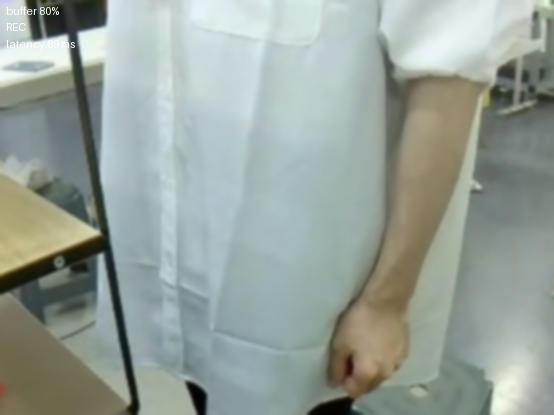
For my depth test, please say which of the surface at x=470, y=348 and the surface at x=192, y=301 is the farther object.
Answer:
The surface at x=470, y=348
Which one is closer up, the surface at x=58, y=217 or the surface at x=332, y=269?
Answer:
The surface at x=58, y=217
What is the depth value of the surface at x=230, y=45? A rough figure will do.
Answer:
Around 53 cm
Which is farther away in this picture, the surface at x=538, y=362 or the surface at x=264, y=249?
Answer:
The surface at x=538, y=362
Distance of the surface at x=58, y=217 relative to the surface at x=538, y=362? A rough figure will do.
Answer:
Around 171 cm
